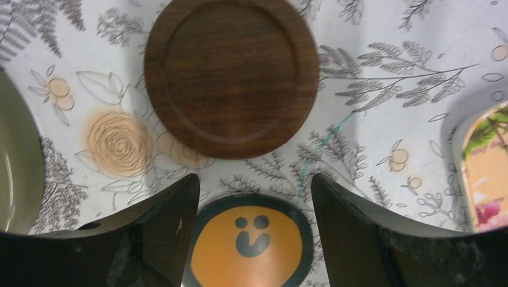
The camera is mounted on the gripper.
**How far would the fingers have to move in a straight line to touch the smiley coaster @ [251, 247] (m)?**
0.048 m

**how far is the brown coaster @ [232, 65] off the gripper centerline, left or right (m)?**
left 0.012 m

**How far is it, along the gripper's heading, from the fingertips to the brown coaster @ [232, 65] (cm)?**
3.5 cm

